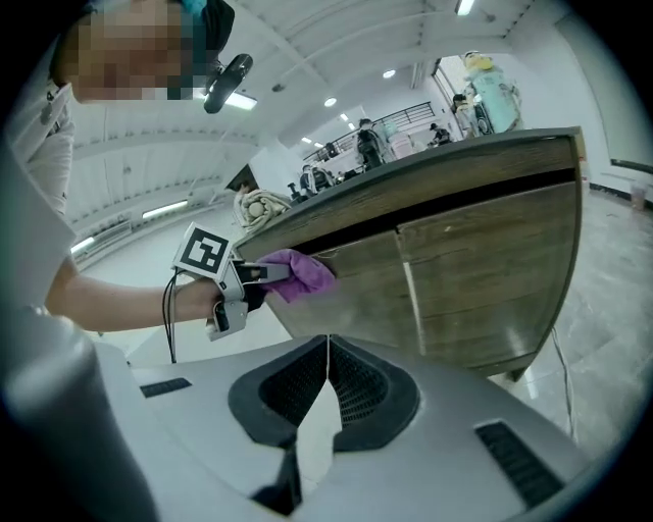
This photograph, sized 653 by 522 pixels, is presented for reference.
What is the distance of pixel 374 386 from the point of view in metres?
0.063

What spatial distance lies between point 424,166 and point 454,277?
0.611ft

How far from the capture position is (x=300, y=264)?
28.6 centimetres

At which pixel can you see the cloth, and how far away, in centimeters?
(300,273), 28.9 centimeters

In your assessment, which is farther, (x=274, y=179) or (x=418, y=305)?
(x=274, y=179)

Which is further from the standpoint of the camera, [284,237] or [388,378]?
[284,237]

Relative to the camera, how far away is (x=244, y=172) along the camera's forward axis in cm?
343.0

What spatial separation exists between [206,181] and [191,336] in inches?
155.11

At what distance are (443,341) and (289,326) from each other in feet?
1.389

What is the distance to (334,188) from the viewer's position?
8.84 inches

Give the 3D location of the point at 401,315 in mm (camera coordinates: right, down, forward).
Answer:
(152, 113, 295)

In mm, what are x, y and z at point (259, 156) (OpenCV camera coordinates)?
(-1586, -2436, 3034)

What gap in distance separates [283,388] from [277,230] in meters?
0.283

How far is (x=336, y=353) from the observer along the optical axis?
0.094 m

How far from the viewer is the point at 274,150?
2829 millimetres

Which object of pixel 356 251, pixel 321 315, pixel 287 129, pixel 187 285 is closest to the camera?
pixel 187 285

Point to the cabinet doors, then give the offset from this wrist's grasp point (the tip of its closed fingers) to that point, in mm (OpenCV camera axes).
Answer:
[448, 275], offset (212, -28, 119)

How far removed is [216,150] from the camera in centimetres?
237.4

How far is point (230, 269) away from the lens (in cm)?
19.4
